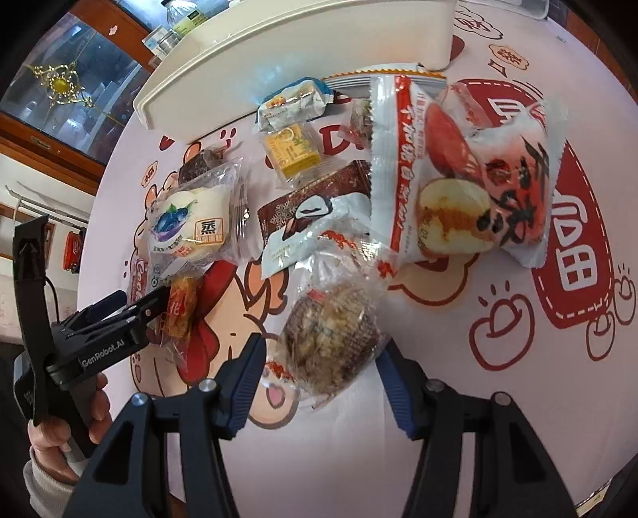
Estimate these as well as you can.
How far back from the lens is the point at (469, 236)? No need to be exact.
approximately 8 cm
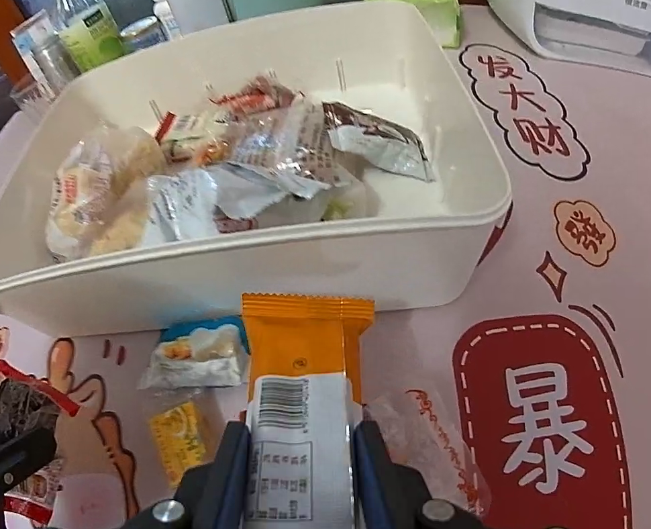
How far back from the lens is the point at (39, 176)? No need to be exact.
approximately 27 cm
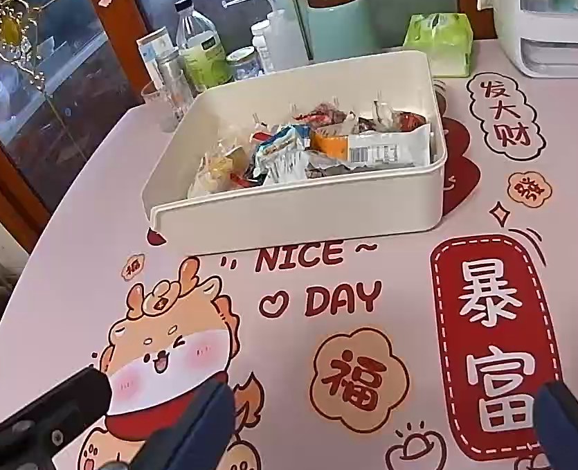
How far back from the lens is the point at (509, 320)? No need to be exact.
approximately 31 cm
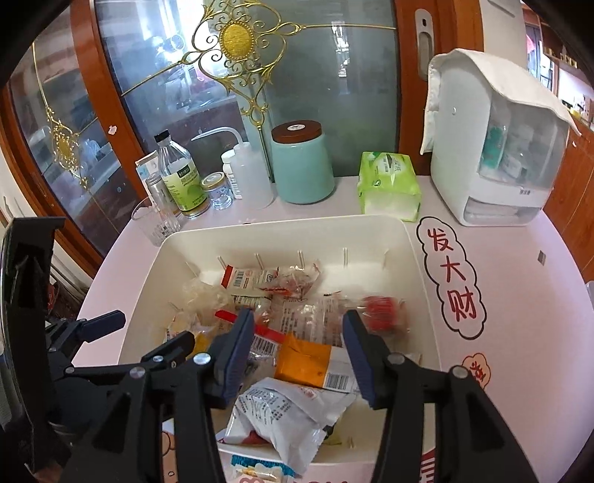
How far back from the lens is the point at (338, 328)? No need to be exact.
approximately 22 cm
